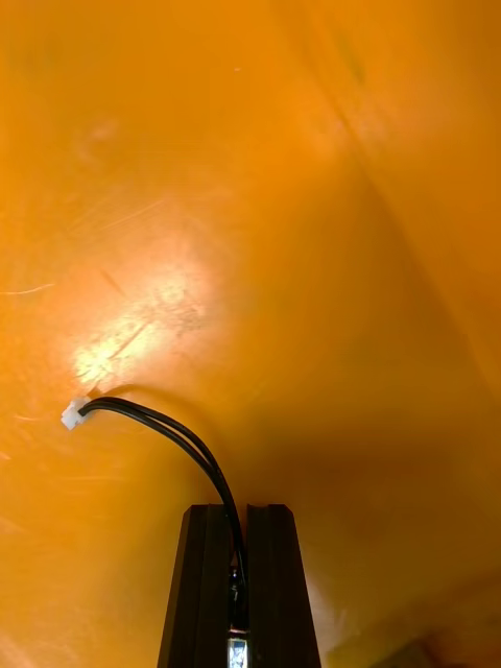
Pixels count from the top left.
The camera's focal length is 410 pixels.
The surface at 200,355 appears at a camera distance of 0.100 metres.
From the lens, the white plug at 73,415 is about 0.105 metres away.
From the lens, the surface at 34,555 is about 0.112 metres away.
The depth of the surface at 96,93 is 0.093 metres.
The straight-line distance between the white plug at 73,415 and the surface at 437,450 is 0.091 metres.
From the surface at 34,555 to the surface at 96,93 it is 0.121 metres.
In camera coordinates, the surface at 437,450 has a depth of 0.099 metres.
